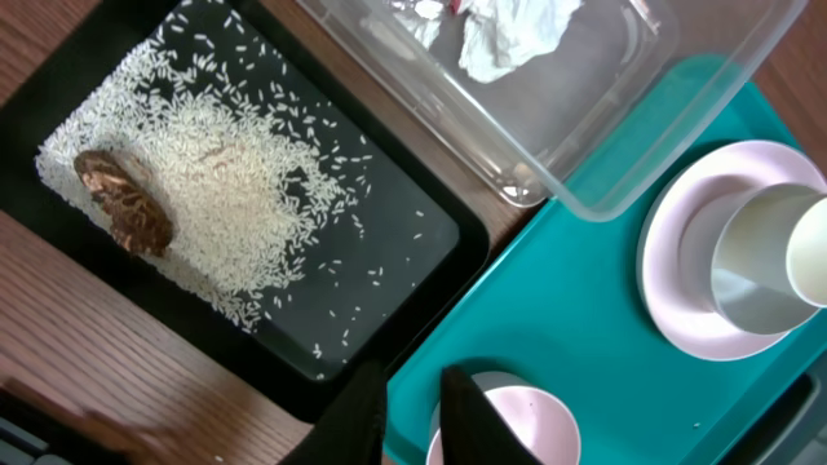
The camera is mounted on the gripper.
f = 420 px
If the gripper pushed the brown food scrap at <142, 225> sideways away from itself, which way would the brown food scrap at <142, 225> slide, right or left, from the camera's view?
Left.

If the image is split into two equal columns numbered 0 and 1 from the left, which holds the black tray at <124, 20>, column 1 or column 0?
Column 0.

